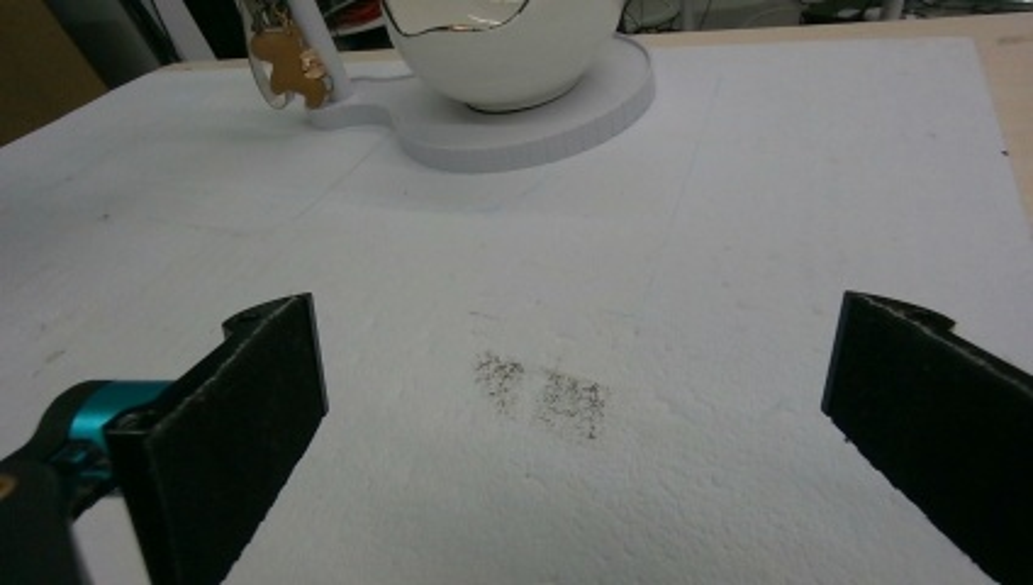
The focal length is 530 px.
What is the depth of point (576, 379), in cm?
18.3
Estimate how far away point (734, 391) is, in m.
0.167
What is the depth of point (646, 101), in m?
0.308
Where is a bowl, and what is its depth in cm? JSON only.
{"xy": [500, 52], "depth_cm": 26.2}
